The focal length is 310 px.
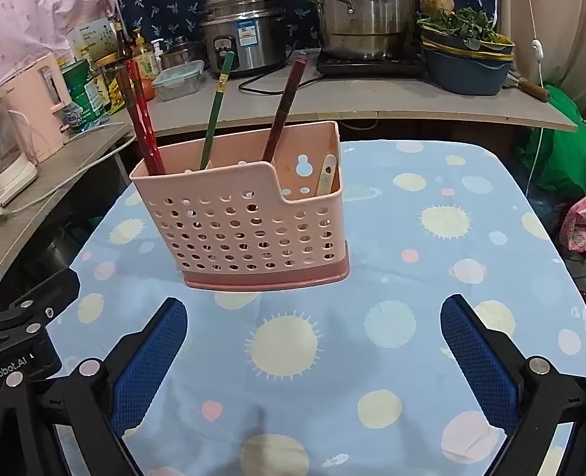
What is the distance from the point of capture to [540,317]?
23.3 cm

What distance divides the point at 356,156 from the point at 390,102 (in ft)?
0.63

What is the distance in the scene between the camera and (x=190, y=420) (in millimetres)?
230

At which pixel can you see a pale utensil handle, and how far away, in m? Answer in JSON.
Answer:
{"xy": [326, 175], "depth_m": 0.288}

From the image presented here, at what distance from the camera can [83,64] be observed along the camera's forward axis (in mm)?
632

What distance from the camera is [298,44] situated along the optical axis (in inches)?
39.34

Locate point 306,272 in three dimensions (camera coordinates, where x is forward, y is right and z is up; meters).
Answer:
(0.310, 0.013, -0.034)

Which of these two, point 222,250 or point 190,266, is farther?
point 190,266

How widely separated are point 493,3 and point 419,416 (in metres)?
1.12

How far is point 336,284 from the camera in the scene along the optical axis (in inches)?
12.29

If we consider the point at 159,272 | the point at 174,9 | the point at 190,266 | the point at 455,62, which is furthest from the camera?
the point at 174,9

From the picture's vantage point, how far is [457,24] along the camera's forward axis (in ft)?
1.59

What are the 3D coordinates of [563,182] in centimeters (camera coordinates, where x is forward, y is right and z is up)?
(61.2, 74.0, 13.6)

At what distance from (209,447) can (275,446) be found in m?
0.06

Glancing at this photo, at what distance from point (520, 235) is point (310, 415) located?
0.31 meters

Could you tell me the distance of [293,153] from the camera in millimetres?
285

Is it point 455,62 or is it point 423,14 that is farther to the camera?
point 423,14

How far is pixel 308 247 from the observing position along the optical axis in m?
0.29
